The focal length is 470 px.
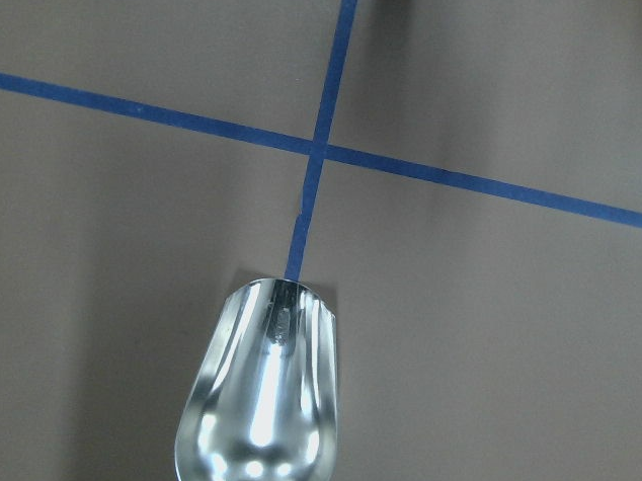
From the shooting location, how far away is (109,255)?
0.309 meters

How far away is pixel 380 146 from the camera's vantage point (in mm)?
312

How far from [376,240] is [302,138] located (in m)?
0.084

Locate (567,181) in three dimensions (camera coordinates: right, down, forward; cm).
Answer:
(16.9, -4.0, 32.0)

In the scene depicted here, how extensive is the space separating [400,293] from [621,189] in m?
0.169

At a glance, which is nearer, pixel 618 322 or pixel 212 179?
pixel 212 179

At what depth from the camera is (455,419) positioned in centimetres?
33.1

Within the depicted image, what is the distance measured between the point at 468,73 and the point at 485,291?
0.484ft

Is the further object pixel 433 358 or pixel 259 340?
pixel 433 358

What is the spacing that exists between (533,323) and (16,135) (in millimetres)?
367

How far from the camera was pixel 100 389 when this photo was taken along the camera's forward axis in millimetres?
317

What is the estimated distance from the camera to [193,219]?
310mm

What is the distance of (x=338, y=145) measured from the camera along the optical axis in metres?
0.310

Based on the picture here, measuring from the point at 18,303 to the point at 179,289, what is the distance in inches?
4.16

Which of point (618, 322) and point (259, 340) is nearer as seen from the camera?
point (259, 340)

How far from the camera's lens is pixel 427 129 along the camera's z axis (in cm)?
31.2

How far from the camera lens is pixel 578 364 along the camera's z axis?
0.332m

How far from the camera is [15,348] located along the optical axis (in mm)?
311

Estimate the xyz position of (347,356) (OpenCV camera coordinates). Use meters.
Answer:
(0.018, 0.080, 0.323)

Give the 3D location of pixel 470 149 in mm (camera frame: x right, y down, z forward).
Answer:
(100, -61, 315)

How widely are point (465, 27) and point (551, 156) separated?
104mm
